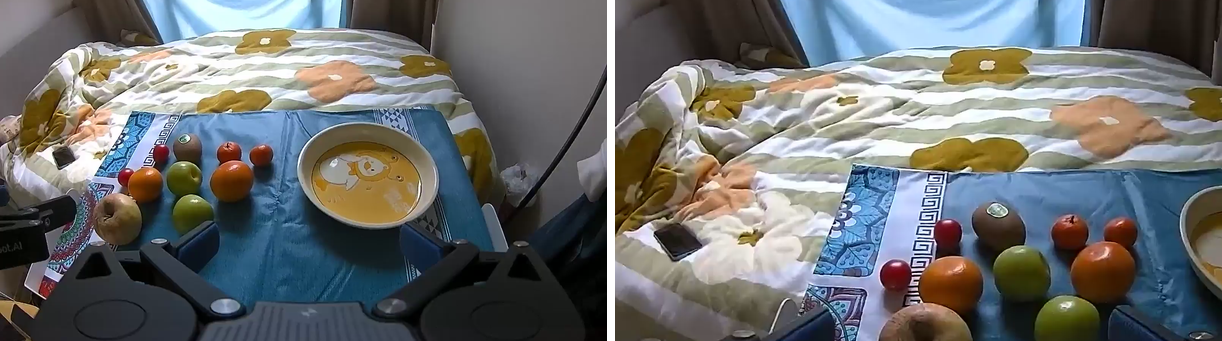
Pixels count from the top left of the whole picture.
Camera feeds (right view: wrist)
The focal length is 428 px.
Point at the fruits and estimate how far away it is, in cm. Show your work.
Location: (996, 275)
Endpoints: (992, 274), (1050, 274)
Size in the image = 1050 − 992 = 58 px
Actual size ≈ 5.2 cm
Distance = focal length × actual size / size in the image = 428 × 5.2 / 58 = 38.4 cm
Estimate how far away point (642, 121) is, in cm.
79.9
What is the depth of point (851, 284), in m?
0.421
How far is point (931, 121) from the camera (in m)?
1.077
